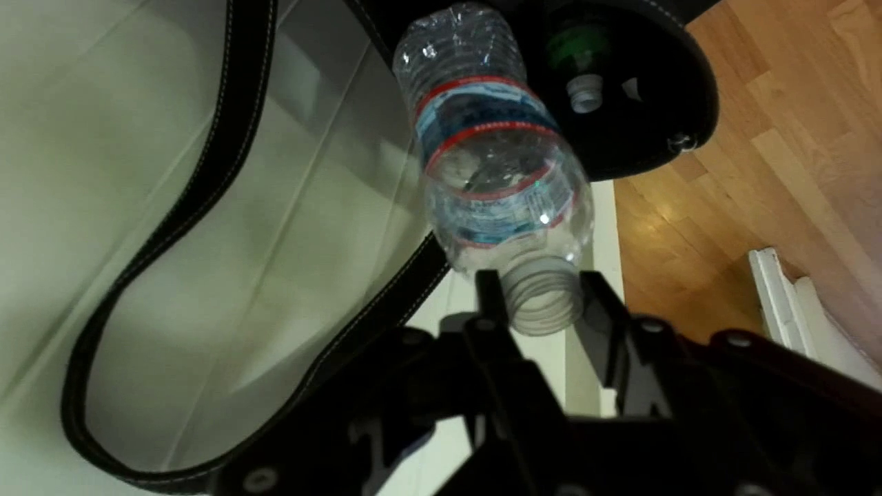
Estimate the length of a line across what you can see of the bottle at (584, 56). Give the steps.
Real size ≈ 5.3 cm
Opposite edges: (546, 56), (610, 56)
Size in the image = 610 − 546 = 64 px
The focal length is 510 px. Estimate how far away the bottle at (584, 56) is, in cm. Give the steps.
Depth = focal length × real size / size in the image = 510 × 5.3 / 64 = 42.2 cm
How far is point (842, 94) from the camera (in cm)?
104.6
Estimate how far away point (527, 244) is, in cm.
16.3
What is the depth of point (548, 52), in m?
0.438
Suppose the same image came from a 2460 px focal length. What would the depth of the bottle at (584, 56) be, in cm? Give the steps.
Depth = focal length × real size / size in the image = 2460 × 5.3 / 64 = 203.7 cm
